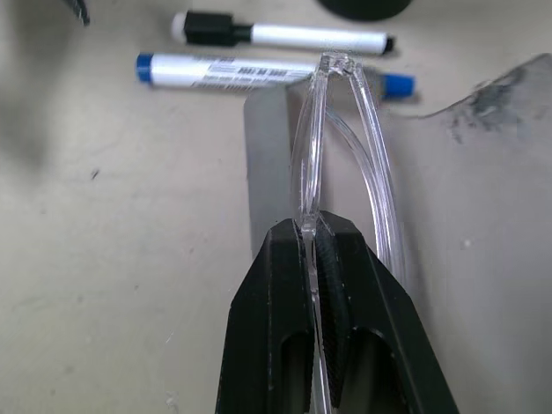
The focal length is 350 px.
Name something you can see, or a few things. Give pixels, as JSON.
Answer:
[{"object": "clear-framed glasses", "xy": [348, 129]}]

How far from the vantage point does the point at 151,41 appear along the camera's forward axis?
0.170 meters

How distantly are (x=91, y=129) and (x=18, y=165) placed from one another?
0.109ft

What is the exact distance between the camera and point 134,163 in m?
0.145

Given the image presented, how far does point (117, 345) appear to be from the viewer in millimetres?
121

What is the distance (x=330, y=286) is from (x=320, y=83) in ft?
0.316

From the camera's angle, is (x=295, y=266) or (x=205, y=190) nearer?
(x=295, y=266)

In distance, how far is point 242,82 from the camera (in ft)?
0.521

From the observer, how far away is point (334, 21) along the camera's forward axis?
173mm

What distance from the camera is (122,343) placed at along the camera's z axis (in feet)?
0.397

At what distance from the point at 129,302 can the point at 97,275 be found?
0.056 ft

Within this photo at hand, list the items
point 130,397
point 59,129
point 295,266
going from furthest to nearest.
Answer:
point 59,129
point 130,397
point 295,266

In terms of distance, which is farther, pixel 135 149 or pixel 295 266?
pixel 135 149

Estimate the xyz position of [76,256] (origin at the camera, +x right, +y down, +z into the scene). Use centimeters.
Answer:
(-7.7, 1.9, 13.1)

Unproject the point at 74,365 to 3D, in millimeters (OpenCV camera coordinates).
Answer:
(-70, 55, 118)

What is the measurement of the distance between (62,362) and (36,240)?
48mm

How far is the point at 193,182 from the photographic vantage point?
0.140 m

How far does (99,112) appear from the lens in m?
0.154
